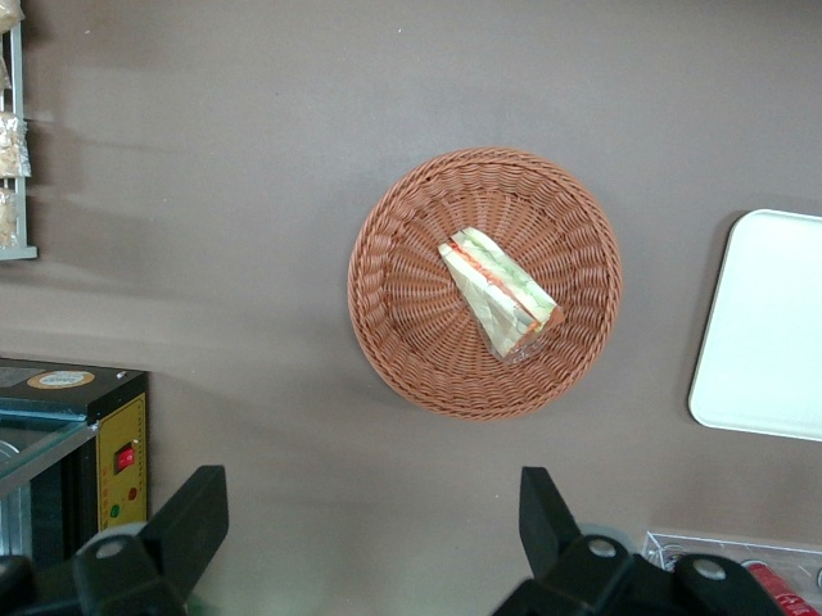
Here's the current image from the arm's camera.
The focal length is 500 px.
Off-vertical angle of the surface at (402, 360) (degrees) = 36 degrees
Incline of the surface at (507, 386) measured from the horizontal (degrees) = 51 degrees
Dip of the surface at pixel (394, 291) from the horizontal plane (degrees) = 9 degrees
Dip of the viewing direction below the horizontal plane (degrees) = 80 degrees
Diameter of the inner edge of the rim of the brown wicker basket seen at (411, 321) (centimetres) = 27.4 centimeters
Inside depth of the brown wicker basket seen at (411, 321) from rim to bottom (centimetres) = 4.5 centimeters
